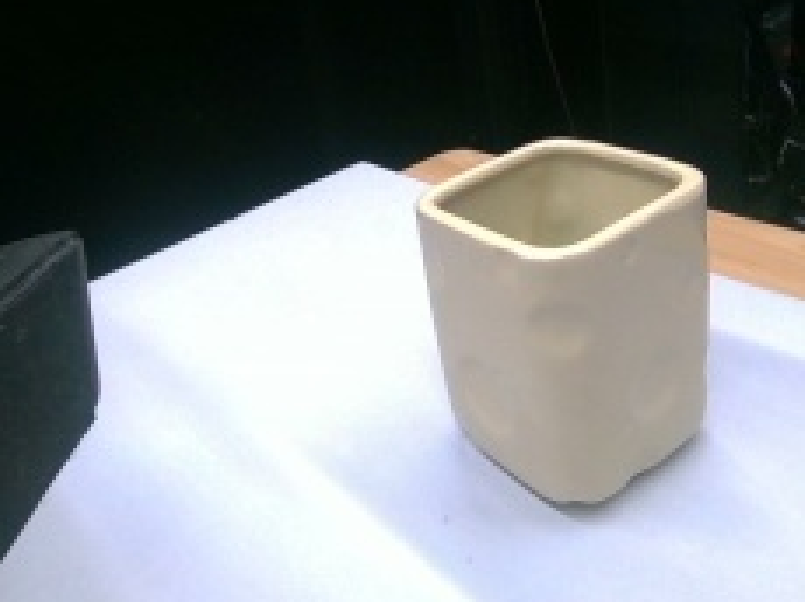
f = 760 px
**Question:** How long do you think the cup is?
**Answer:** 0.136 m

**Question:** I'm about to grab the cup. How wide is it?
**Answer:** 0.096 m

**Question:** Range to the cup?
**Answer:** 0.233 m

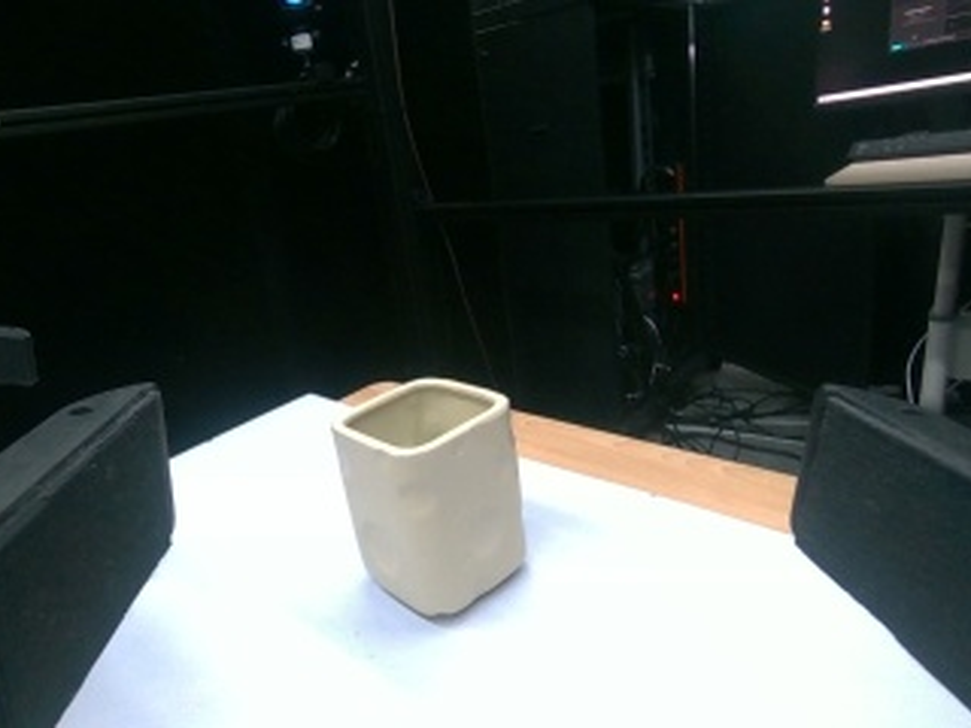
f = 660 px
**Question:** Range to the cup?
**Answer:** 0.331 m

